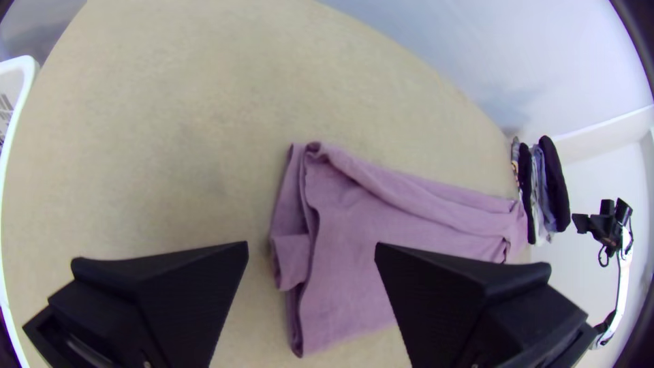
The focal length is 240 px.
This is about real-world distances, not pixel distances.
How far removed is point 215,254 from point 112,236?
3.52 inches

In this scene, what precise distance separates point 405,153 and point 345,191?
98 mm

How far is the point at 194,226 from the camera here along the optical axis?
129mm

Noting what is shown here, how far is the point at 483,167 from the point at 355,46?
12.84 inches

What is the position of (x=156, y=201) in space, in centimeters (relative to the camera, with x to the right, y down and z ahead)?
(-9.3, 0.8, 12.0)

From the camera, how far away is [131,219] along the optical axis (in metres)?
0.110

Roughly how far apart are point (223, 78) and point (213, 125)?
4.0 cm

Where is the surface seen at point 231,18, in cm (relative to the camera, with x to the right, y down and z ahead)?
(-7.2, -15.7, 16.6)

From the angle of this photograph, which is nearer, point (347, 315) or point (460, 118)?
point (347, 315)

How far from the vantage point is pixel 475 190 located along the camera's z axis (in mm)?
312

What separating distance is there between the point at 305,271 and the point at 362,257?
0.171 ft

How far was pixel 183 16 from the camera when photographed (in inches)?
5.63

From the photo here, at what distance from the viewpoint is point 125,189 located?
11.1 cm

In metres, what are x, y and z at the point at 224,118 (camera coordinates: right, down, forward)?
(-0.060, -0.049, 0.150)

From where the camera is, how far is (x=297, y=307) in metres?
0.147

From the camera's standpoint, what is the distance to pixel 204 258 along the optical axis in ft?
0.225

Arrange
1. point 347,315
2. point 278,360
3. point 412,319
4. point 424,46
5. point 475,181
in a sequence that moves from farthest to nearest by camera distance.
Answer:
point 424,46, point 475,181, point 347,315, point 278,360, point 412,319

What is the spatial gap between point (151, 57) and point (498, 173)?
621mm

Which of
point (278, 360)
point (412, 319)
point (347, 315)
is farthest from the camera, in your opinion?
point (347, 315)

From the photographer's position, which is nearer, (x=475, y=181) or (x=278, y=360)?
(x=278, y=360)

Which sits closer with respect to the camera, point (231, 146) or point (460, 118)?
point (231, 146)

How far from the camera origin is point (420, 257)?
74 millimetres

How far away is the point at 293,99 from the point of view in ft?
0.588
